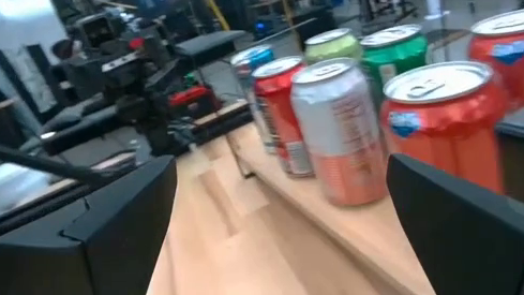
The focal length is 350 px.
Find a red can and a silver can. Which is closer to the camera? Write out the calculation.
Red can: at (273, 74), depth ≈ 35.5 cm
Silver can: at (333, 106), depth ≈ 27.6 cm
Comparison: 27.6 < 35.5
Answer: silver can
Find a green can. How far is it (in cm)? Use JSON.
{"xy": [333, 44], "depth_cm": 40.3}
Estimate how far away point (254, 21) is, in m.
5.21
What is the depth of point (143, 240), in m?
0.08
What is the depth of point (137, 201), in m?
0.08
